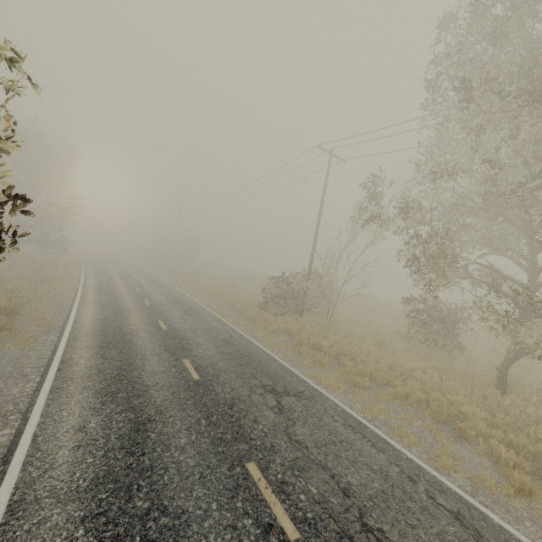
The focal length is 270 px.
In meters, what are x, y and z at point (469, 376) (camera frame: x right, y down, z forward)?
(8.84, 4.69, 12.06)

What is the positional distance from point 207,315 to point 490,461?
13.4 meters

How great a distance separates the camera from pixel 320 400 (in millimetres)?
8039

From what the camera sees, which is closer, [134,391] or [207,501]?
[207,501]

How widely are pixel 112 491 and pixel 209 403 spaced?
2.82 metres

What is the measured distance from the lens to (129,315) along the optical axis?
45.3 feet

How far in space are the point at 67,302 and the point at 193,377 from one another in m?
12.0

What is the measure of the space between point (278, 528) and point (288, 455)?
154cm

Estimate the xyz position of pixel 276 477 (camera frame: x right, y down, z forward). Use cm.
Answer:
(10, 372, 489)

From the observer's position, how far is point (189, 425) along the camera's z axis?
5984 millimetres

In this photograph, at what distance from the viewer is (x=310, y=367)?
1088 cm

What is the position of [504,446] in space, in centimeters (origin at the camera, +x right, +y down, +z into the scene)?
(625, 470, 725)

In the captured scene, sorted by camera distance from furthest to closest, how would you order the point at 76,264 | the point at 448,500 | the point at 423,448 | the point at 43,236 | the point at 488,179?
the point at 76,264 > the point at 43,236 > the point at 488,179 > the point at 423,448 > the point at 448,500

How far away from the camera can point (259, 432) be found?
19.9ft

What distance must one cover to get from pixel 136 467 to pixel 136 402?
2.07 m

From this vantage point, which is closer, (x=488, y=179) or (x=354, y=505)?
(x=354, y=505)

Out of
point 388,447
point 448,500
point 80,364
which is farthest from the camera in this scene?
point 80,364

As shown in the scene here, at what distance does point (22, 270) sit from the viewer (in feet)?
73.7

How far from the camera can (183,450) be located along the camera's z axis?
523 cm

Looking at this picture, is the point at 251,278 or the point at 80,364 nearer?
the point at 80,364

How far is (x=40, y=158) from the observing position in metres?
25.7

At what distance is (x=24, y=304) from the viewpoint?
14.2 metres
